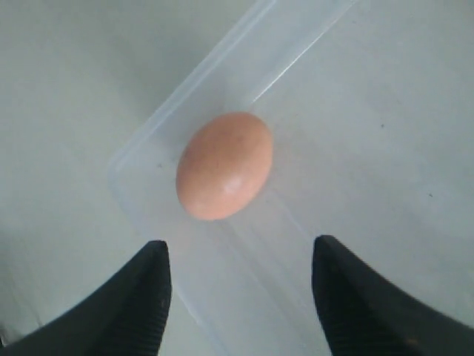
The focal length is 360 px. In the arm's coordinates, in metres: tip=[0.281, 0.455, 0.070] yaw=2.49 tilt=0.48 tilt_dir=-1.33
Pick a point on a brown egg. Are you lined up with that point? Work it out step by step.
Brown egg: pixel (224, 165)
Spot straight below the gripper: (293, 216)
Gap right in the picture: about -0.024 m
Gap up in the picture: about 0.030 m
Picture right, in the arm's axes = (cos(yaw), sin(yaw)) = (cos(2.49), sin(2.49)) = (-0.795, 0.606)
Picture up, in the arm's axes = (-sin(yaw), cos(yaw)) = (-0.606, -0.795)
Move = gap right * picture right + gap up * picture up = -0.024 * (-0.795, 0.606) + 0.030 * (-0.606, -0.795) = (0.001, -0.038) m
Goal = tip + move = (0.281, 0.455) + (0.001, -0.038) = (0.282, 0.417) m
Distance to move = sqrt(0.001^2 + (-0.038)^2) = 0.038 m
Lined up (within 0.02 m)? 0.038 >= 0.02, so no
